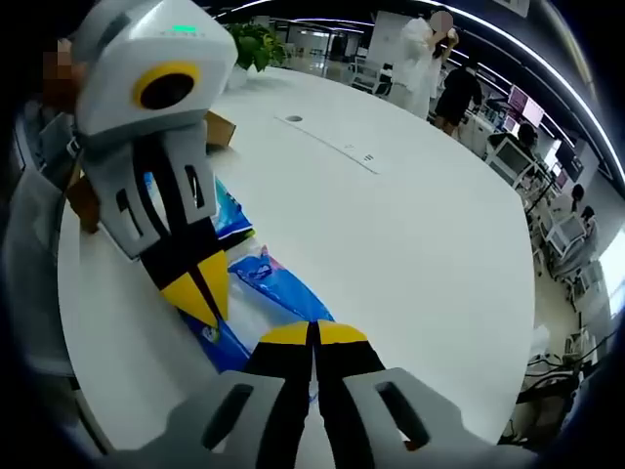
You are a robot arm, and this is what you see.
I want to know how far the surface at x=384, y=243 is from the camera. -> Estimated at 0.25 meters.
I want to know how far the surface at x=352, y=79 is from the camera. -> Estimated at 2.65 meters.
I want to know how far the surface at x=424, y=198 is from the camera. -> Estimated at 0.32 meters.
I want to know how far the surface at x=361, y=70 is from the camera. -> Estimated at 2.46 meters.
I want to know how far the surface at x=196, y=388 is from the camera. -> Estimated at 0.12 meters.
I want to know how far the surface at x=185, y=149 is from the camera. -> Estimated at 0.10 meters.
